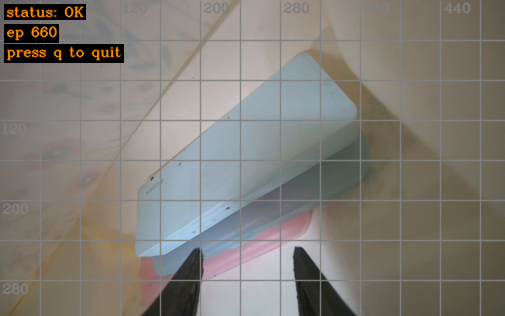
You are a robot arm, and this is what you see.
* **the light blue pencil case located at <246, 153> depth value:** 132 mm
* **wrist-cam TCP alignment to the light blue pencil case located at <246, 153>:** left by 3 mm / up by 31 mm
